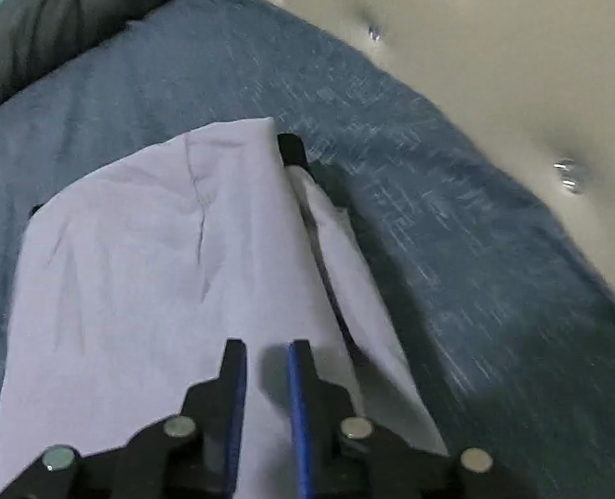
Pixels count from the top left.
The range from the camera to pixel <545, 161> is 18.2 cm.
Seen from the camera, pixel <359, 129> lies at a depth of 25.1 cm.
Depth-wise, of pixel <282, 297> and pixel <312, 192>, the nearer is pixel <282, 297>.
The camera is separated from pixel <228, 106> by 32.2 cm.
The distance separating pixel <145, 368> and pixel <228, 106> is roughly 24.2 cm.
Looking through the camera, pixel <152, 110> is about 37.3 cm away.
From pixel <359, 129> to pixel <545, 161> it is 12.3 cm.
